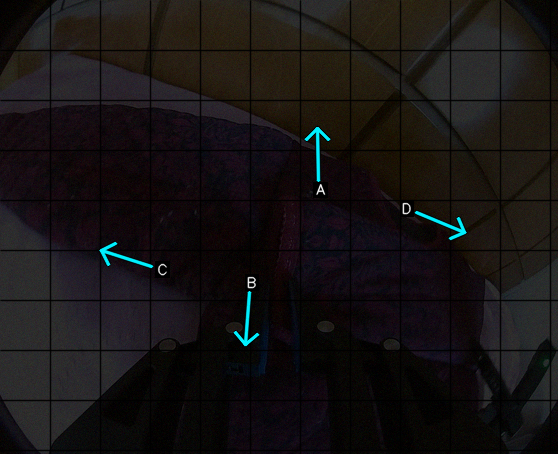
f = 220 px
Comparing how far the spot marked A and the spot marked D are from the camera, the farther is the spot marked D.
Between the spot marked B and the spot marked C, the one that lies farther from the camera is the spot marked C.
